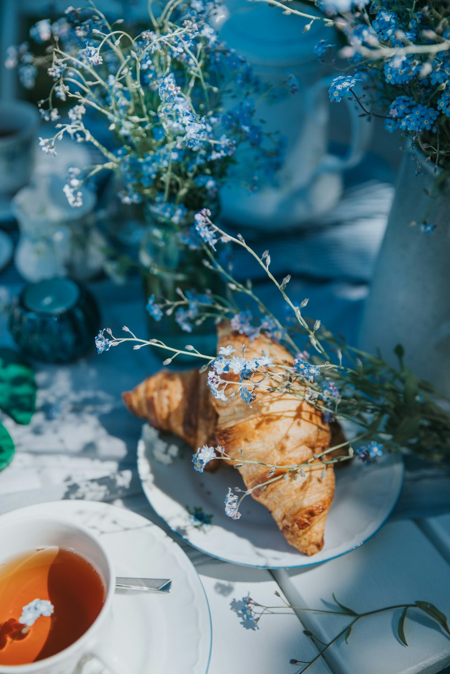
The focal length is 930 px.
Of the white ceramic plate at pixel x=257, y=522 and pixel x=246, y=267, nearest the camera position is the white ceramic plate at pixel x=257, y=522.
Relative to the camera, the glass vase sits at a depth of 66 centimetres.
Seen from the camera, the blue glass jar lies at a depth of 67 centimetres.
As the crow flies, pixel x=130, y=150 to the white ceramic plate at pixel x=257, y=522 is 25 centimetres.
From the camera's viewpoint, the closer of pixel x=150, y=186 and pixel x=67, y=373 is pixel x=150, y=186.
